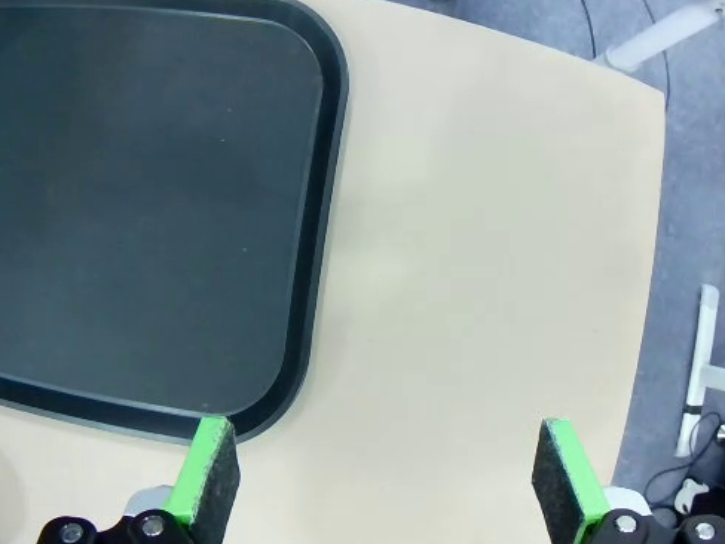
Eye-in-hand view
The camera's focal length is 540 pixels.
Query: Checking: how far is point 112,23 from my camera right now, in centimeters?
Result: 29.4 centimeters
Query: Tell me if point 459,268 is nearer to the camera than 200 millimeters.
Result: no
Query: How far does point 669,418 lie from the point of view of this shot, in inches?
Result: 50.3 inches
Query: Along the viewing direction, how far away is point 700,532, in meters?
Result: 0.077 meters
